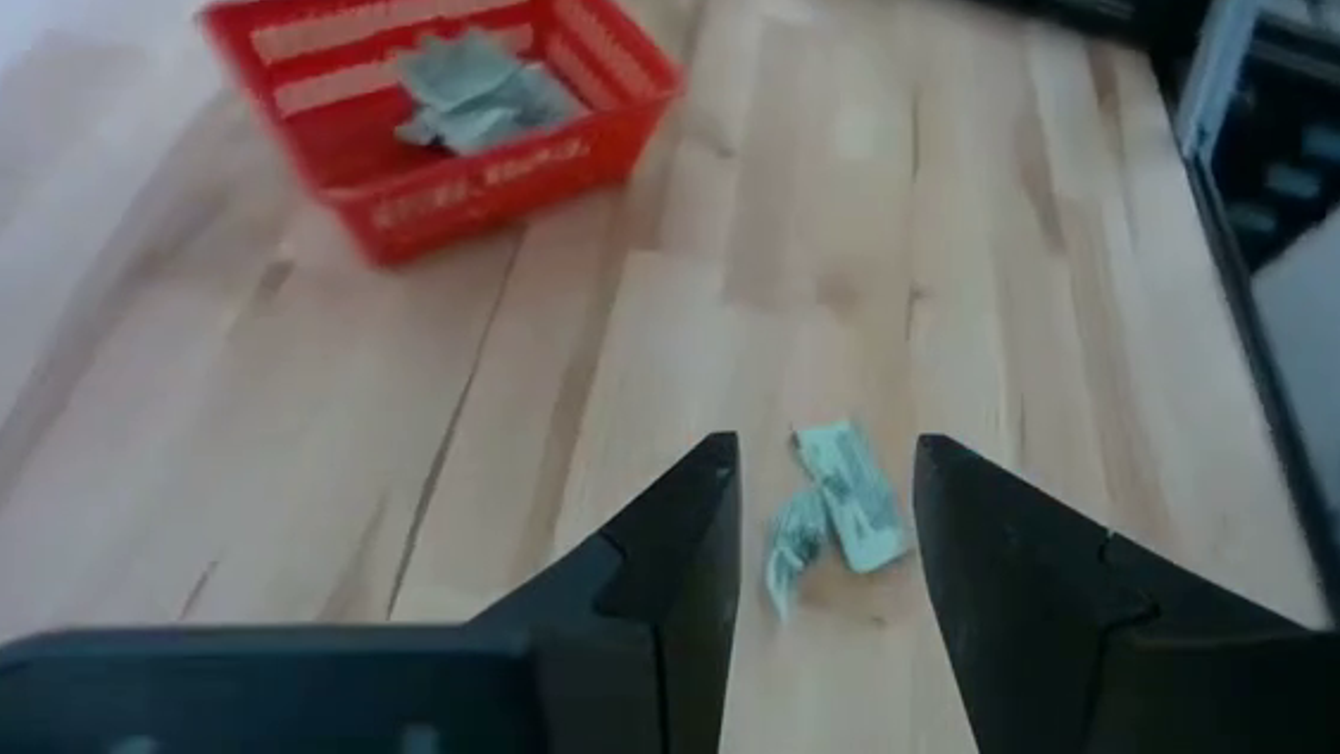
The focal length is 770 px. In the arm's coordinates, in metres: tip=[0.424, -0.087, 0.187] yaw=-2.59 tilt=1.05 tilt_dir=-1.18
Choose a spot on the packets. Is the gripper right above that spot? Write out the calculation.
Packets: pixel (841, 517)
Spot straight below the gripper: (642, 724)
Gap right in the image ≈ 0.065 m
Gap up in the image ≈ 0.074 m
Image right, in the arm's axes = (cos(yaw), sin(yaw)) = (cos(-2.59), sin(-2.59)) = (-0.852, -0.524)
Image up, in the arm's axes = (-sin(yaw), cos(yaw)) = (0.524, -0.852)
Move = gap right × image right + gap up × image up = 0.065 × (-0.852, -0.524) + 0.074 × (0.524, -0.852) = (-0.017, -0.097) m
Target = tip + move = (0.424, -0.087) + (-0.017, -0.097) = (0.407, -0.184) m
Length of the move = √((-0.017)² + (-0.097)²) = 0.098 m
Lined up (within 0.02 m)? 0.098 ≥ 0.02, so no
